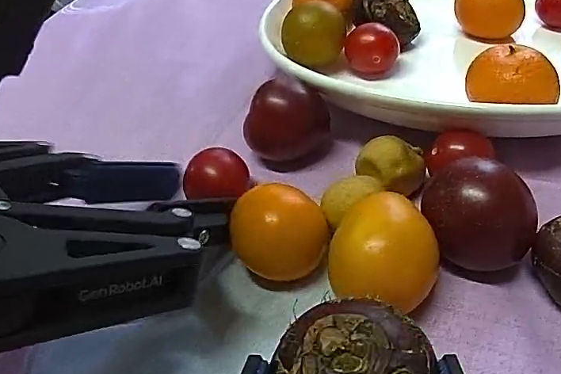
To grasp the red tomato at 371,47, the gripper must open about 3.0 cm.
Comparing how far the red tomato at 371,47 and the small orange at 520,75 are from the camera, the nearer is the small orange.
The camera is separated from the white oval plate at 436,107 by 18.9 cm.
